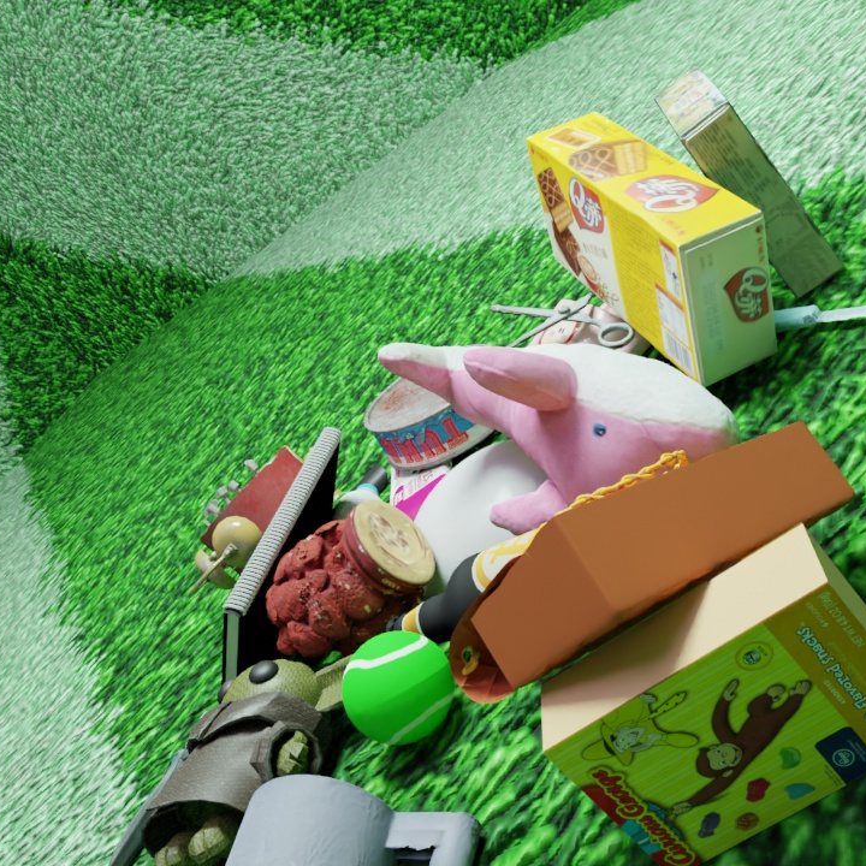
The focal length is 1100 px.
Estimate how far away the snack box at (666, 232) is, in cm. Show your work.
Endpoints: (528, 140), (775, 352)
Actual size ≈ 22.7 cm
Size in the image = √((775 − 528)² + (352 − 140)²) = 326 px
Depth = focal length × actual size / size in the image = 1100 × 22.7 / 326 = 76.6 cm
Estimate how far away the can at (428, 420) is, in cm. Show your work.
Endpoints: (374, 399), (462, 455)
Actual size ≈ 9.1 cm
Size in the image = √((462 − 374)² + (455 − 399)²) = 104 px
Depth = focal length × actual size / size in the image = 1100 × 9.1 / 104 = 96.2 cm
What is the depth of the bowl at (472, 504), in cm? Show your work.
Endpoints: (512, 441), (428, 595)
Actual size ≈ 12.7 cm
Size in the image = √((512 − 428)² + (595 − 441)²) = 175 px
Depth = focal length × actual size / size in the image = 1100 × 12.7 / 175 = 79.8 cm
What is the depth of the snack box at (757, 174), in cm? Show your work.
Endpoints: (674, 80), (821, 284)
Actual size ≈ 17.9 cm
Size in the image = √((821 − 674)² + (284 − 80)²) = 251 px
Depth = focal length × actual size / size in the image = 1100 × 17.9 / 251 = 78.4 cm
